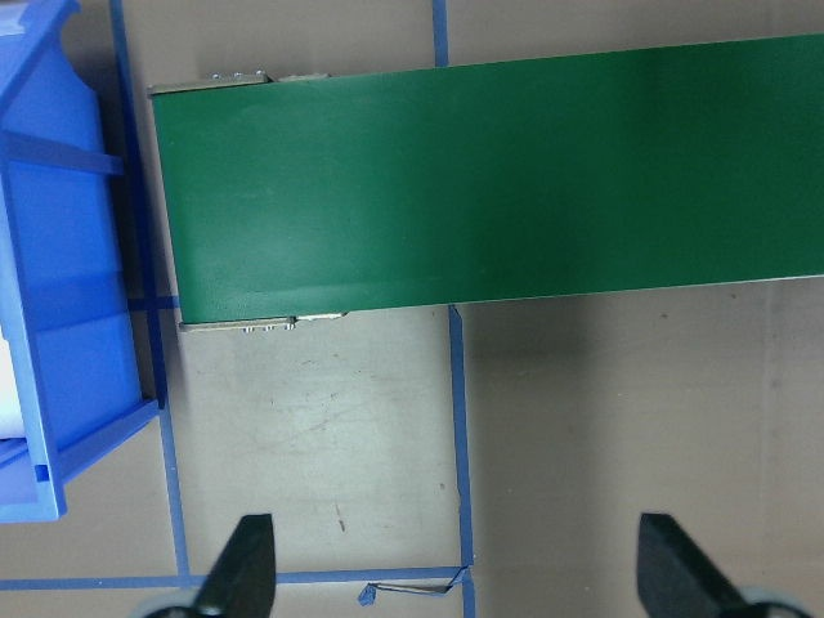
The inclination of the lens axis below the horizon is 82 deg.
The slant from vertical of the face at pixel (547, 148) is 89 deg.
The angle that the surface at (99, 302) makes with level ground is 88 deg.
